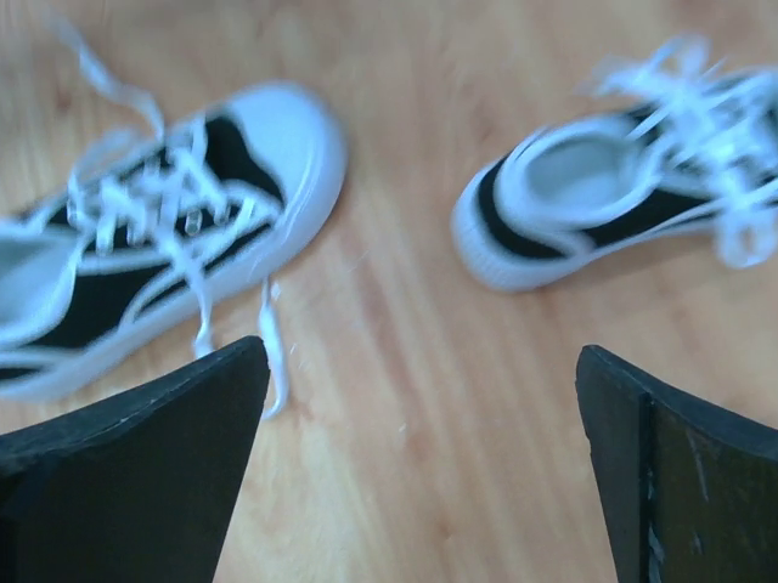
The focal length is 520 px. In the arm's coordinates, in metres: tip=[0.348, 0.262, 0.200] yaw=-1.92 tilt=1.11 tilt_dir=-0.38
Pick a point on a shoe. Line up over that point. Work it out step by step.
Shoe: at (737, 145)
Going straight down, the gripper lands at: (418, 384)
Offset right in the image ≈ 0.167 m
Offset up in the image ≈ 0.120 m
Image right, in the arm's axes = (cos(yaw), sin(yaw)) = (cos(-1.92), sin(-1.92)) = (-0.342, -0.940)
Image up, in the arm's axes = (-sin(yaw), cos(yaw)) = (0.940, -0.342)
Move = offset right × image right + offset up × image up = 0.167 × (-0.342, -0.940) + 0.120 × (0.940, -0.342) = (0.056, -0.198) m
Goal = tip + move = (0.348, 0.262) + (0.056, -0.198) = (0.404, 0.064) m
Length of the move = √(0.056² + (-0.198)²) = 0.206 m
Already lined up (within 0.02 m)? 0.206 ≥ 0.02, so no
